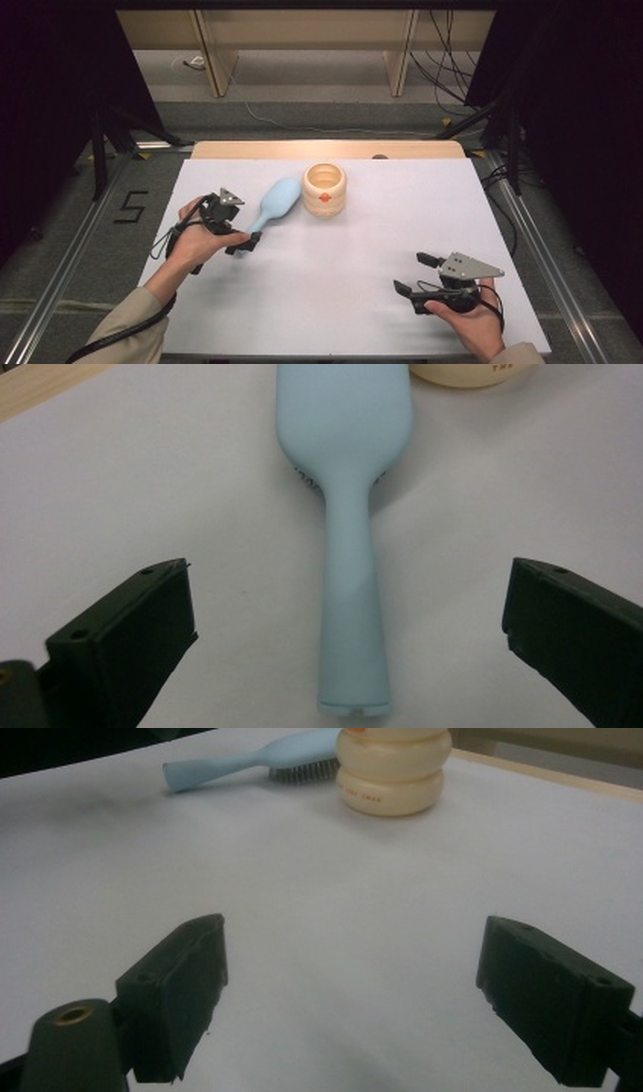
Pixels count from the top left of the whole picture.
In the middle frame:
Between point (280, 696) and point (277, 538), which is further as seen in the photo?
point (277, 538)

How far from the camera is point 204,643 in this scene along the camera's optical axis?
0.170m

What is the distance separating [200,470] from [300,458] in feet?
0.263

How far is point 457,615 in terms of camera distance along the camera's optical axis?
16.4 cm

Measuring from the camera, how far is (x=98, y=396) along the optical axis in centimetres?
25.0

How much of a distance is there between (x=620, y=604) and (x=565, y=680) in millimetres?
20

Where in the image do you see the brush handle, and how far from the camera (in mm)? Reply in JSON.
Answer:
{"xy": [349, 591], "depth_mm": 151}

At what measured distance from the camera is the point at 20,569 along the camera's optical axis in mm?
196

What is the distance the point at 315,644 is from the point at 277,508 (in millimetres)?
82

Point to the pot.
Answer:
[472,375]

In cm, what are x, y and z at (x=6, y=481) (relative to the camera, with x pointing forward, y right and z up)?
(22.2, -21.4, 4.4)

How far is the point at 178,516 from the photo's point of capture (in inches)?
7.92

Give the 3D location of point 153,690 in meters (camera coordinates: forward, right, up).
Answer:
(0.072, -0.037, -0.032)

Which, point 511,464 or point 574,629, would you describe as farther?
point 511,464

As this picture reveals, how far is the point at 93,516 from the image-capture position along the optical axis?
206 millimetres

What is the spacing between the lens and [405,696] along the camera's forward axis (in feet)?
0.500

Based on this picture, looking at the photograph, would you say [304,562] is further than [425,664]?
Yes

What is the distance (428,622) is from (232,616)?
0.331 feet

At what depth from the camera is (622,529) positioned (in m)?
0.173
